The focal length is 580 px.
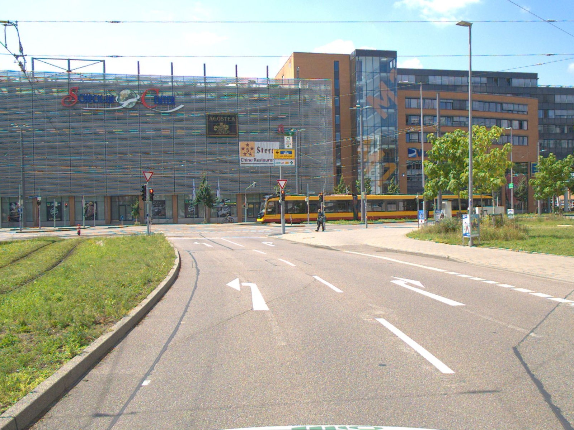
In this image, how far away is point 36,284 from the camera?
11.9 m

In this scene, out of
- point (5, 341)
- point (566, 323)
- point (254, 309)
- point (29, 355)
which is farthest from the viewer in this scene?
point (254, 309)

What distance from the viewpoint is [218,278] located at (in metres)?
14.3

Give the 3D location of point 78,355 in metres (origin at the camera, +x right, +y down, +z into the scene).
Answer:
(-2.10, 1.35, 5.90)

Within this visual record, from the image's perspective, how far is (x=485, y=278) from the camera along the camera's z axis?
44.8 ft

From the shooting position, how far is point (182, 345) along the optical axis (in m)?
6.90

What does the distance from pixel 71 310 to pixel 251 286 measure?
495 centimetres

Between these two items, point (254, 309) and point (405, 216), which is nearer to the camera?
point (254, 309)

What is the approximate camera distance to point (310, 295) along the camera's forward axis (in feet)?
36.7

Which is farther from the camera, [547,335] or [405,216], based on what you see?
[405,216]

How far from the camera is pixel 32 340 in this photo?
691 cm

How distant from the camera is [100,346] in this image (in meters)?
6.35

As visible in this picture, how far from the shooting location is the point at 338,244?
28843mm

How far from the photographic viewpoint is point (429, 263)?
1818 centimetres

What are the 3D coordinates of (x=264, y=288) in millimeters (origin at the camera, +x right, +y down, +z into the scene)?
(-473, 1481, 12325)

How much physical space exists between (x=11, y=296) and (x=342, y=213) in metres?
64.8

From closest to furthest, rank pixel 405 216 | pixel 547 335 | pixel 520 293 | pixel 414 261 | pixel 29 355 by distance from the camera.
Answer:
1. pixel 29 355
2. pixel 547 335
3. pixel 520 293
4. pixel 414 261
5. pixel 405 216

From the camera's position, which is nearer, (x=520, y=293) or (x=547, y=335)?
(x=547, y=335)

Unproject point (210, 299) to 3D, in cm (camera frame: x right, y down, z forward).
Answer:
(-140, 147, 1065)

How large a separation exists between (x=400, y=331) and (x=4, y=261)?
53.1 ft

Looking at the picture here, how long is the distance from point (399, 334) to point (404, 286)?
5205mm

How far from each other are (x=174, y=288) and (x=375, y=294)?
422 centimetres

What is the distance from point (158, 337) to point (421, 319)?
146 inches
